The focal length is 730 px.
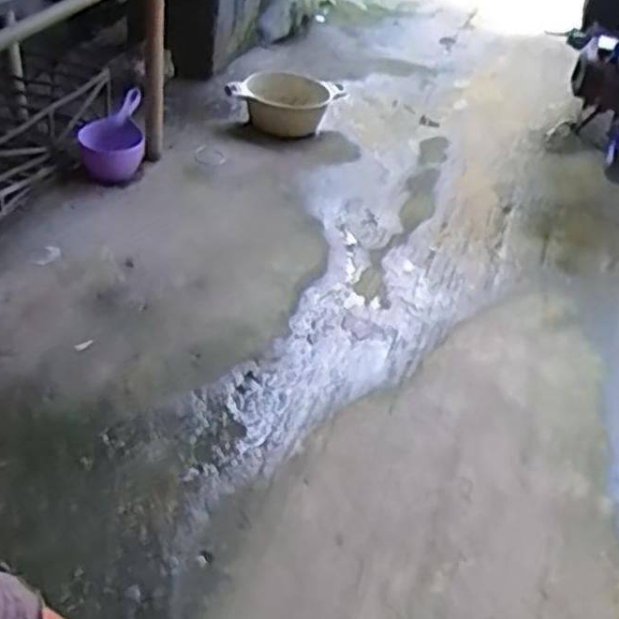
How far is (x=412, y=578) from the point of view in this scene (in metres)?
1.02

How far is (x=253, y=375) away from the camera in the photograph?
129.1cm

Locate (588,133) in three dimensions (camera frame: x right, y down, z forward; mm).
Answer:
(902, -572, 2387)

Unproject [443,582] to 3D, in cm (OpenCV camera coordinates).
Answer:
(18.5, 37.8, 105.0)

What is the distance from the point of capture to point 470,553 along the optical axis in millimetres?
1096

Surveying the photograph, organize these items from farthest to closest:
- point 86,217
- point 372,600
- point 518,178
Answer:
point 518,178 > point 86,217 > point 372,600

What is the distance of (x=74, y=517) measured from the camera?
0.99m

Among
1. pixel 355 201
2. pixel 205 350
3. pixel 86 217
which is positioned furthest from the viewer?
pixel 355 201

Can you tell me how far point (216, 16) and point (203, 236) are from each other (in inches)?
41.46

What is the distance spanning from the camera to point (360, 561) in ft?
3.39

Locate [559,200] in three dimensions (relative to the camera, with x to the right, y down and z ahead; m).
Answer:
(0.666, -0.292, 1.974)

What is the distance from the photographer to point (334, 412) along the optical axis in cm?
126.1

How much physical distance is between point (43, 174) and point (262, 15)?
1.27 metres

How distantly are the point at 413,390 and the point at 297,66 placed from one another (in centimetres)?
179.5

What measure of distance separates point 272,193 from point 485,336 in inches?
25.88

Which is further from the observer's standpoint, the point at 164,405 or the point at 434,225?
the point at 434,225

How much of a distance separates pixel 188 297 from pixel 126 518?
21.71 inches

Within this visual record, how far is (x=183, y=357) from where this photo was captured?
131.9cm

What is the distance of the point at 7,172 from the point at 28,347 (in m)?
0.48

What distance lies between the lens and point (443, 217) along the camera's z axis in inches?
72.76

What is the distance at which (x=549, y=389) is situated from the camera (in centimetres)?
138.4

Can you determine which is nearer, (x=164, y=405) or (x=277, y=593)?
(x=277, y=593)

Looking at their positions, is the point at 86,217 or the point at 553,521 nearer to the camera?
the point at 553,521
